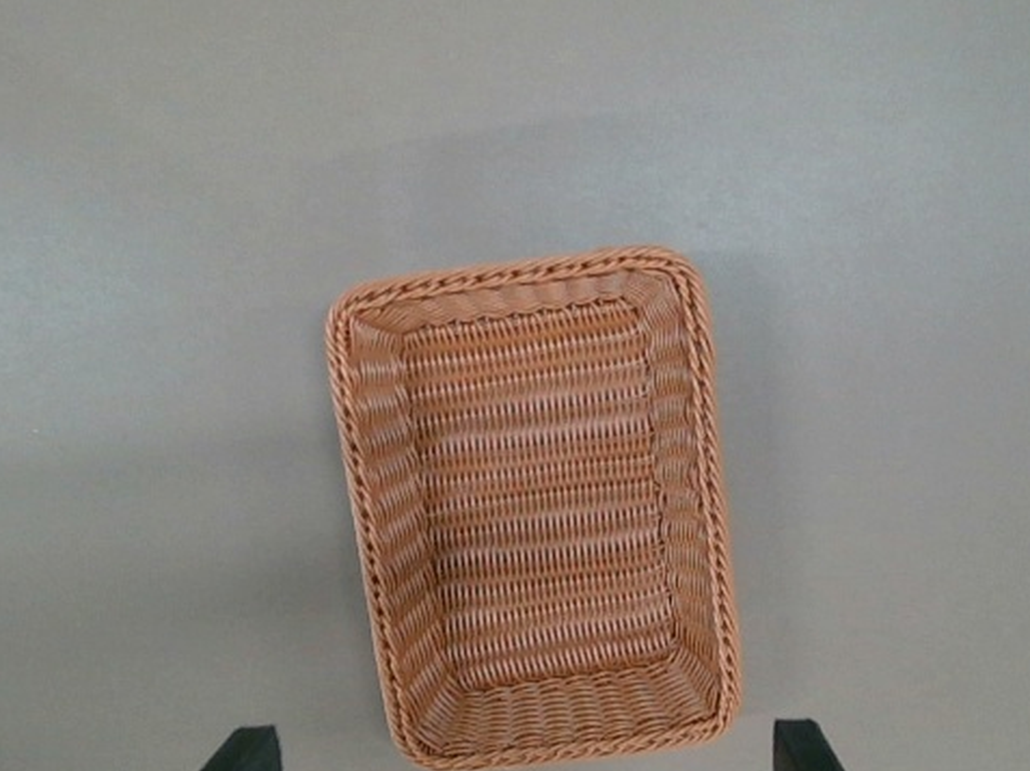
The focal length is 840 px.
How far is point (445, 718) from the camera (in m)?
0.608
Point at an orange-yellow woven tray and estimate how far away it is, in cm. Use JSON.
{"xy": [527, 420], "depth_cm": 59.5}
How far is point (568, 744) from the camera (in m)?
0.577
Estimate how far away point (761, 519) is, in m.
0.608
